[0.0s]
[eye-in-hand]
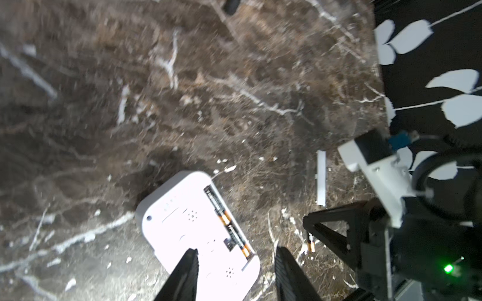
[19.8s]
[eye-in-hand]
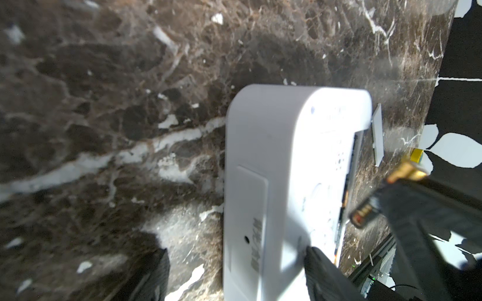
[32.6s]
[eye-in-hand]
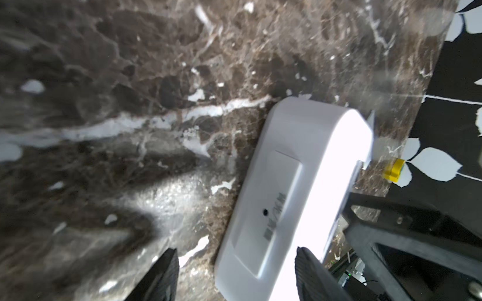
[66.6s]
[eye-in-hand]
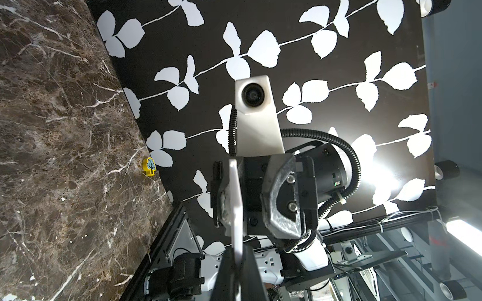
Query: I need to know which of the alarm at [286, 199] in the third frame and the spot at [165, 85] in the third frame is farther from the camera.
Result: the alarm at [286, 199] in the third frame
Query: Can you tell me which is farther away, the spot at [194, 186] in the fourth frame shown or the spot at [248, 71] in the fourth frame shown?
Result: the spot at [194, 186] in the fourth frame shown
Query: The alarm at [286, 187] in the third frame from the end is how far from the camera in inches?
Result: about 3.1 inches
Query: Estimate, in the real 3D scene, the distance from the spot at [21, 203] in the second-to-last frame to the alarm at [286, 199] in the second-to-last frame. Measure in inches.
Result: about 4.2 inches
